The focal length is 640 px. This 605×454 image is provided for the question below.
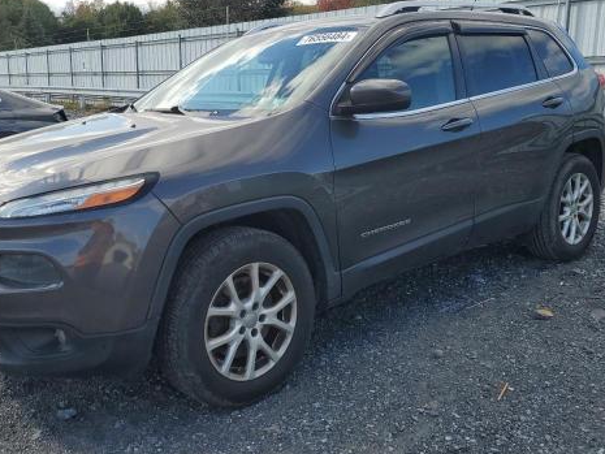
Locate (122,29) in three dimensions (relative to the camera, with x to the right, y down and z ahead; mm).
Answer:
(-14470, -15942, 50911)

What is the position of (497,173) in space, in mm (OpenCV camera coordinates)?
(1220, -335, 4085)

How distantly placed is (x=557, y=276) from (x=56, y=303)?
137 inches

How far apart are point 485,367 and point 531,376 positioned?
217mm

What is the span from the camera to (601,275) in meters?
4.60

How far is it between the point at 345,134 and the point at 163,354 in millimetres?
1370

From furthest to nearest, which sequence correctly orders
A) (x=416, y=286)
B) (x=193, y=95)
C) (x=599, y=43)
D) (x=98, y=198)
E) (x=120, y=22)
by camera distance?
(x=120, y=22) → (x=599, y=43) → (x=416, y=286) → (x=193, y=95) → (x=98, y=198)

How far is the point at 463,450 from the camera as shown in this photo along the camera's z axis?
267 centimetres

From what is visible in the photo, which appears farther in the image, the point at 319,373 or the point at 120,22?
the point at 120,22

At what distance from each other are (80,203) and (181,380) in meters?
0.86

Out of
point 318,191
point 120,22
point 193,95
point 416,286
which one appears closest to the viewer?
point 318,191

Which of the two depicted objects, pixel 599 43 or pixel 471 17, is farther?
pixel 599 43

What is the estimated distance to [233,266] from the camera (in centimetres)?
275

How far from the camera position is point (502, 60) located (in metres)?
4.33

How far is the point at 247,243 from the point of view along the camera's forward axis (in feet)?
9.16

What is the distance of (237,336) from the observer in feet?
9.35

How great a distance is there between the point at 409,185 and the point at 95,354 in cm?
184

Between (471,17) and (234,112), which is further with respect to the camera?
(471,17)

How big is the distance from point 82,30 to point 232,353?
55102 millimetres

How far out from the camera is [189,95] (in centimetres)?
379

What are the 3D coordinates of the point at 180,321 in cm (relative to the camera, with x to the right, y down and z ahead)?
(-50, 39, 264)

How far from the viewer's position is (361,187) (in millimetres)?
3227

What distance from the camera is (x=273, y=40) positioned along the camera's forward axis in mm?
3903
